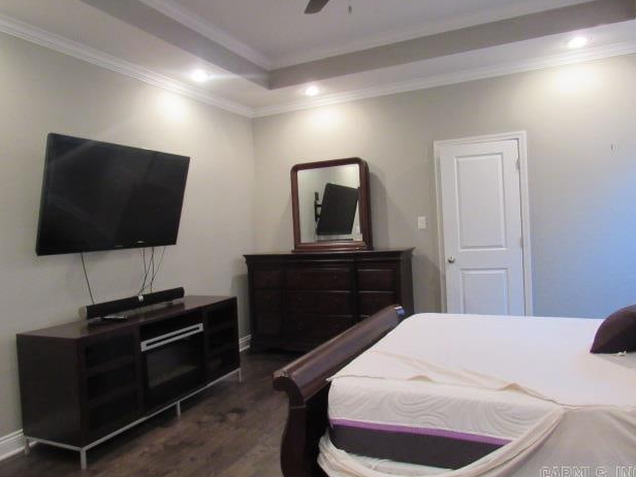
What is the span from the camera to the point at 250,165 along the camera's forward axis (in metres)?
5.02

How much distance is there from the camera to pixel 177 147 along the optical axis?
3.95 metres

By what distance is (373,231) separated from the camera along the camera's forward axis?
452 cm

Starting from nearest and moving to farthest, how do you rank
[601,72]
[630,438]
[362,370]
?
[630,438], [362,370], [601,72]

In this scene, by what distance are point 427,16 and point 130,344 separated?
3.31m

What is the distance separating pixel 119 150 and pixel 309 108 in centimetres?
232

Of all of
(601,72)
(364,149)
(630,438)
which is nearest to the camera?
(630,438)

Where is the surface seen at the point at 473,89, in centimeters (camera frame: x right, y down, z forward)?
(143, -138, 413)

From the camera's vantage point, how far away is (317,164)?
181 inches

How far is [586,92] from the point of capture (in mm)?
3786

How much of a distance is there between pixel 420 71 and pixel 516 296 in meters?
2.20

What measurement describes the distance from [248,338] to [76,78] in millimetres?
2897

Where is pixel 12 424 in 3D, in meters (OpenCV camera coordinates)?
(-1.81, 1.11, 2.63)

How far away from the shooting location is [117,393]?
8.67 ft

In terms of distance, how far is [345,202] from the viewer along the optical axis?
4.50m

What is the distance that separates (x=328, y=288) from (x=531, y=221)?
1904 millimetres

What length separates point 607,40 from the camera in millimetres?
3606

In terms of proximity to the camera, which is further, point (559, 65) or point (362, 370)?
point (559, 65)

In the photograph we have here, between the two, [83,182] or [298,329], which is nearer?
[83,182]

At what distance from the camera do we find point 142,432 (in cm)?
286

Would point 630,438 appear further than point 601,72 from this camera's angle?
No

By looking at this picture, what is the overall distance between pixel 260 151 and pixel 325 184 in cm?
95

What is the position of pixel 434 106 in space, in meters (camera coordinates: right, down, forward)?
(1.11, -1.26, 4.27)
